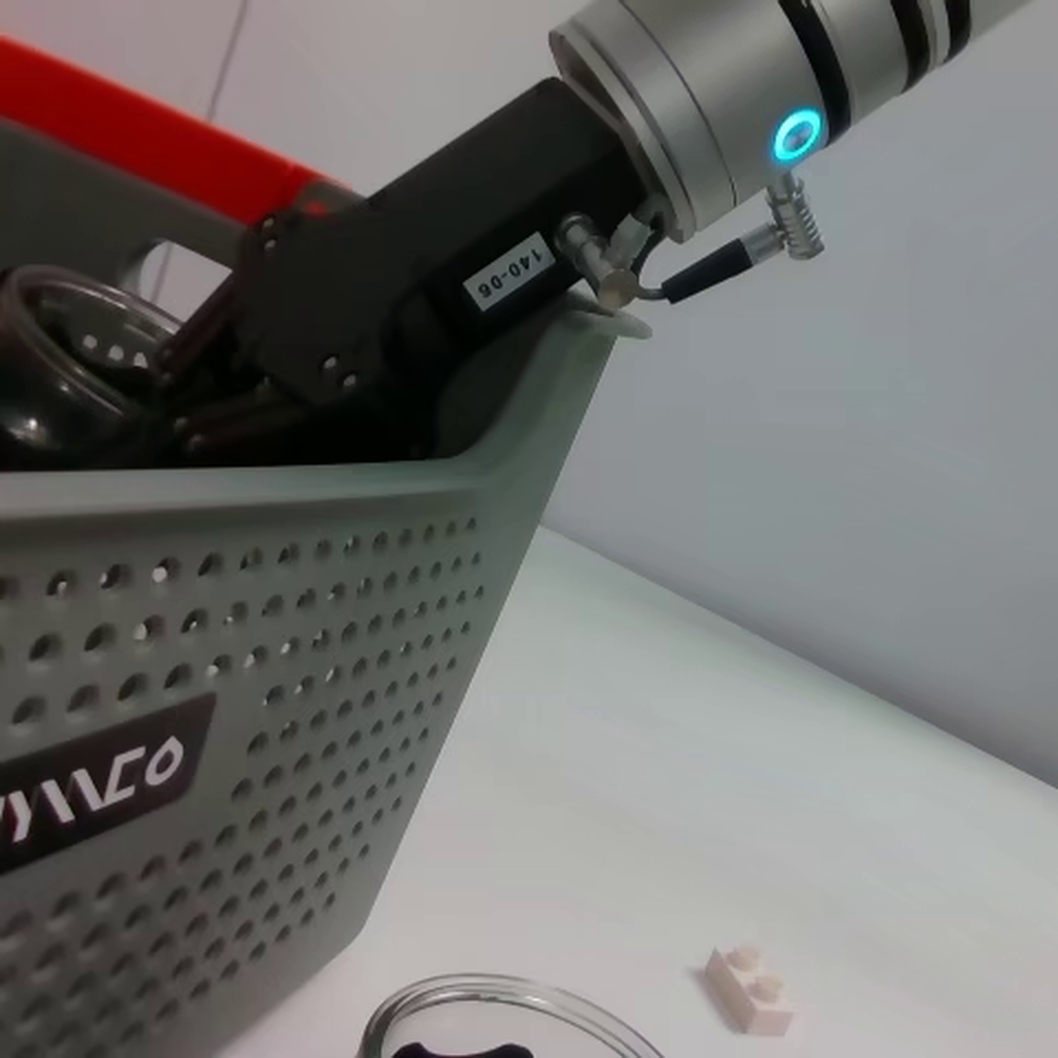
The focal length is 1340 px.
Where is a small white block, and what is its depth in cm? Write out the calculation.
Position in the image: (746, 990)
Opposite edges: (723, 1011), (773, 974)
Span in pixels = √((773 - 723)² + (1011 - 974)²) = 62 px
Actual span ≈ 1.9 cm
Depth = focal length · actual span / span in pixels = 1340 · 1.9 / 62 = 41.1 cm
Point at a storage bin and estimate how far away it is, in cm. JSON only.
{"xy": [245, 728], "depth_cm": 24.9}
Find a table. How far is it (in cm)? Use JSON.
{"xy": [948, 880], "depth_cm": 60.4}
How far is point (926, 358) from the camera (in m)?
0.84
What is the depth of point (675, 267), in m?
0.87
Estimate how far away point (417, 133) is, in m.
0.73
